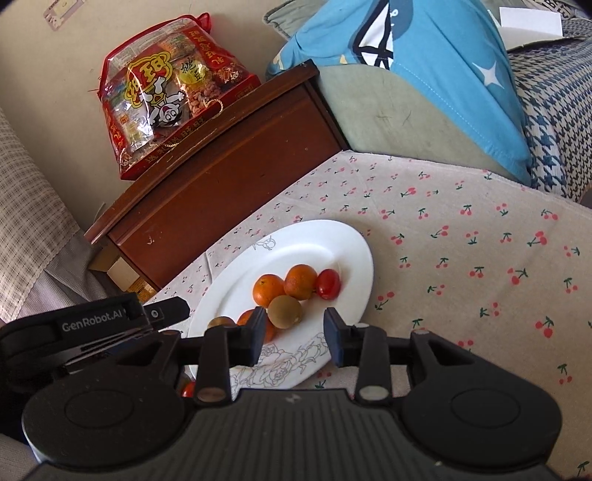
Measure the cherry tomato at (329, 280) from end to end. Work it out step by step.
Real size ≈ 2.5 cm
Opposite edges: (323, 299), (333, 269)
Size in the image = √((333 − 323)² + (299 − 269)²) = 32 px
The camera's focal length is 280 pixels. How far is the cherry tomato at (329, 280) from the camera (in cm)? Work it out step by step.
Distance from the camera = focal length × real size / size in the image = 280 × 2.5 / 32 = 21.9 cm
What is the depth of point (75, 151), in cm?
64.5
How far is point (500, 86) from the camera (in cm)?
14.5
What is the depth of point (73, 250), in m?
0.551
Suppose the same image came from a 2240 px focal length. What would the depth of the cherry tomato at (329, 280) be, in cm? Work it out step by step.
Distance from the camera = focal length × real size / size in the image = 2240 × 2.5 / 32 = 175.0 cm
